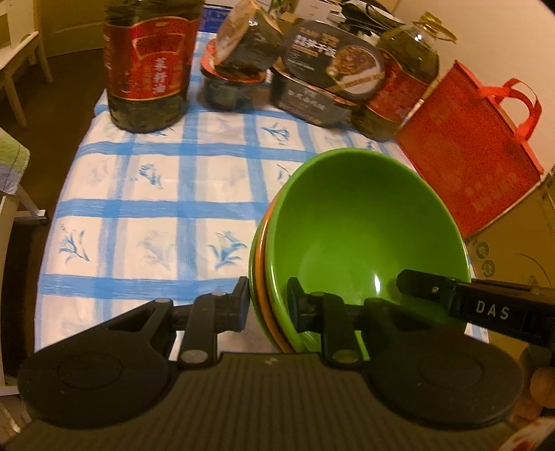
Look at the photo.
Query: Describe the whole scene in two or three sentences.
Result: A black gripper at the bottom of the view is up against a green bowl that is tipped on its side, with an orange rim showing behind it. Below is a table with a blue and white checked cloth, and jars and other containers stand along its far side next to a red bag. Light-coloured wooden furniture and a dark floor can be seen on the left.
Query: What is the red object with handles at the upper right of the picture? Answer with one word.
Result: Bag
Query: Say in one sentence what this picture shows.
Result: A gripper is at work over a table covered with a checked cloth, with containers grouped along the table's far side.
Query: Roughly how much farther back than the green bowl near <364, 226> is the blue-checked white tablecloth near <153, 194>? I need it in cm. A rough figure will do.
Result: 16 cm
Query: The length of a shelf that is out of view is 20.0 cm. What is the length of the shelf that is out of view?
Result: 20.0 cm
